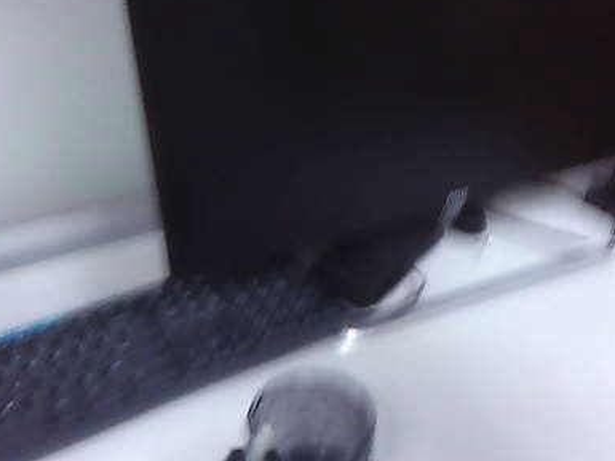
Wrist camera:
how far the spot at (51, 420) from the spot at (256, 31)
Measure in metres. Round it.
0.32
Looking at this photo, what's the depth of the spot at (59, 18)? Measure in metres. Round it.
0.55
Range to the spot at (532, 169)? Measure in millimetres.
704
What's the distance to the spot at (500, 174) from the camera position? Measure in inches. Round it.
27
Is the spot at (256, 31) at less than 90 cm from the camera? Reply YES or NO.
YES
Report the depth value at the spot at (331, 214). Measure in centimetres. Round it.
62
